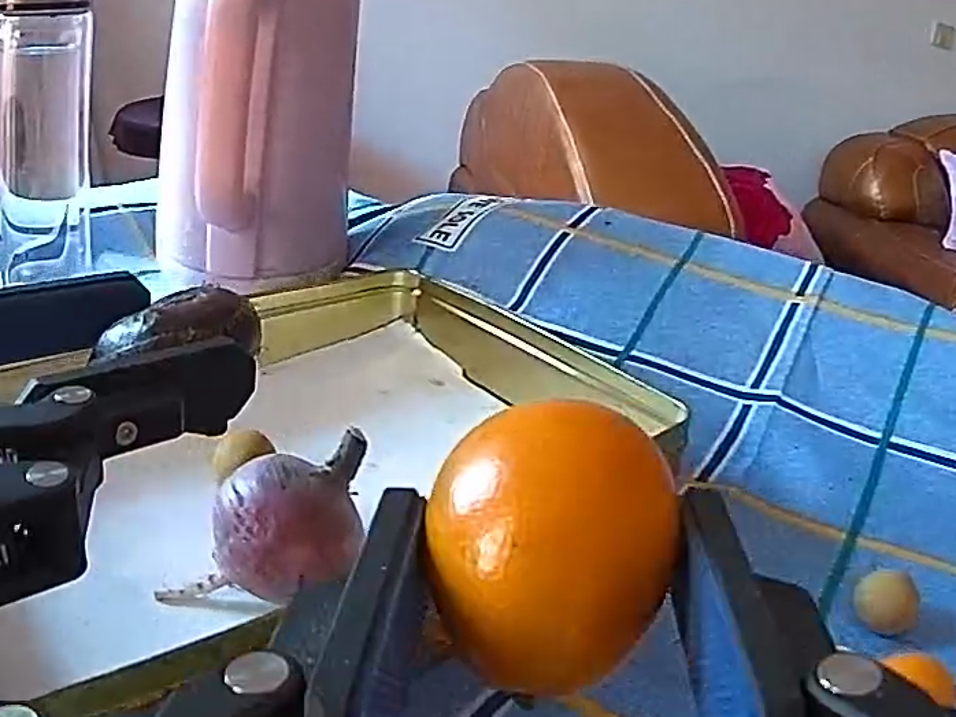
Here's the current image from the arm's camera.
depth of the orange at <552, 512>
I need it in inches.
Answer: 4.0 inches
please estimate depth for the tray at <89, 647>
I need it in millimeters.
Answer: 221 millimeters
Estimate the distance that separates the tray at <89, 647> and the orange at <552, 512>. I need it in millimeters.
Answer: 206 millimeters
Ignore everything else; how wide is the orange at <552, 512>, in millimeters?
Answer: 32 millimeters
